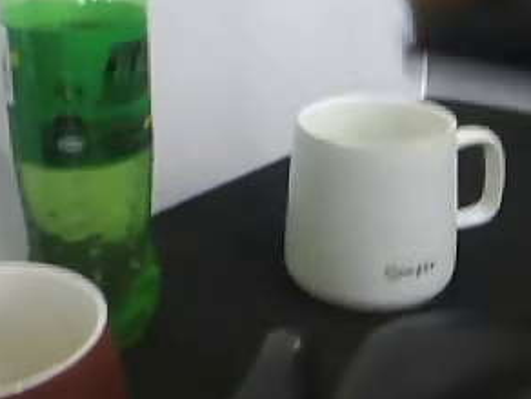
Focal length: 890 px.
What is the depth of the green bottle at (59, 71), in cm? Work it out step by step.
Real span: about 5.6 cm
Opposite edges: (9, 74), (147, 66)
Span in the image = sqrt((147 - 9)^2 + (74 - 66)^2) = 138 px
Distance from the camera = focal length * real span / span in the image = 890 * 5.6 / 138 = 36.1 cm
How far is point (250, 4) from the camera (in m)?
0.613
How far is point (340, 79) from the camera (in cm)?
73.0
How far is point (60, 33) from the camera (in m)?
0.359
